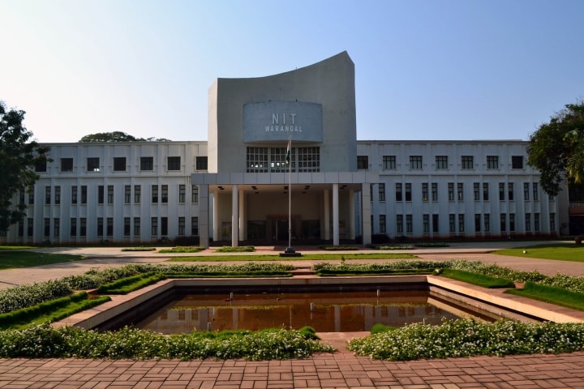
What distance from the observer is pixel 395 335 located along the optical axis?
22.9ft

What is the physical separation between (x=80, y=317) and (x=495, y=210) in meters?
49.3

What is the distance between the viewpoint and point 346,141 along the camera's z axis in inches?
1639

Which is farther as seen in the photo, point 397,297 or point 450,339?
point 397,297

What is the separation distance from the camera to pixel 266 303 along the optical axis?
13.3 metres

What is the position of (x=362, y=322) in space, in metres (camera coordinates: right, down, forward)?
(1.68, 3.04, 10.61)

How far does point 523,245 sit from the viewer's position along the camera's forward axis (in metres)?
36.1

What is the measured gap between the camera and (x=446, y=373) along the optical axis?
220 inches

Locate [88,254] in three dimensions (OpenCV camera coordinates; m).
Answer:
(-14.44, 4.22, 31.78)

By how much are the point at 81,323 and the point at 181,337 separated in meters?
2.79

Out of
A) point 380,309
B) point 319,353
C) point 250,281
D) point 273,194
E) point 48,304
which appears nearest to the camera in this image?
point 319,353

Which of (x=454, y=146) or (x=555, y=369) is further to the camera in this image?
(x=454, y=146)

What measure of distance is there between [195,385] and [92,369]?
1.64 m

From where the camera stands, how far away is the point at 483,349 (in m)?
6.45

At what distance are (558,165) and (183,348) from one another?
131ft

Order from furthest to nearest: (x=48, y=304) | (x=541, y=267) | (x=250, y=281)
(x=541, y=267)
(x=250, y=281)
(x=48, y=304)

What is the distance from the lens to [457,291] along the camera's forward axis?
1324 centimetres

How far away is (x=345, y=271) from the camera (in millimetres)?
16344

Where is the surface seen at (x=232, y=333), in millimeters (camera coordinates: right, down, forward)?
(-1046, 2440, 7875)

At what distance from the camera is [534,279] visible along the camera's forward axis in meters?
13.6

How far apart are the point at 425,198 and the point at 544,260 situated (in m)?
27.7

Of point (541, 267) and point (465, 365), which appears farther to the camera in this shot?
point (541, 267)

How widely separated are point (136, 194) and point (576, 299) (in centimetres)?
4477
